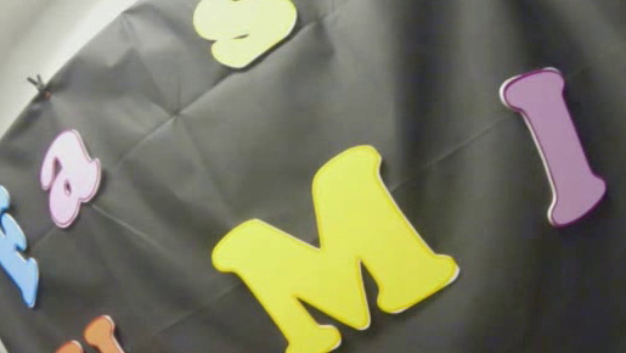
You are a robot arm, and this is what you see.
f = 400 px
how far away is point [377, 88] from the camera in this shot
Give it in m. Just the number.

0.655

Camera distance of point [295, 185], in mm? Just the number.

663

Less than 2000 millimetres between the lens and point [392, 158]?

yes

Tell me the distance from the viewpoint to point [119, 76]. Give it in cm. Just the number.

81.9

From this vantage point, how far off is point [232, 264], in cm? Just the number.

65.8

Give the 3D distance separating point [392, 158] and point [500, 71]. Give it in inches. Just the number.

10.2

